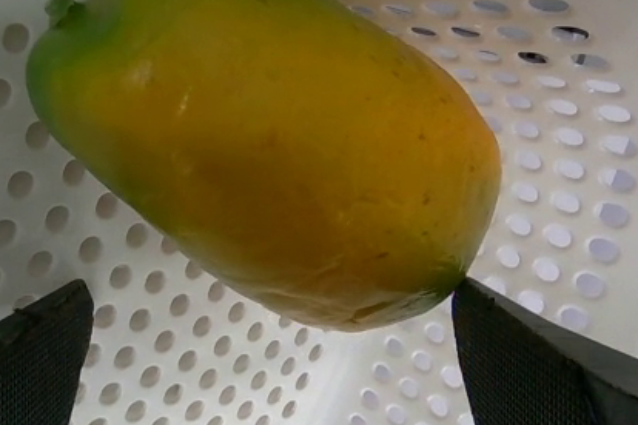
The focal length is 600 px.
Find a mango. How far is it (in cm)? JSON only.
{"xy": [310, 159], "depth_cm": 10.2}
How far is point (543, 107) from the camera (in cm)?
16.0
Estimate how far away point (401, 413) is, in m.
0.222
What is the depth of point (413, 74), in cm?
11.3
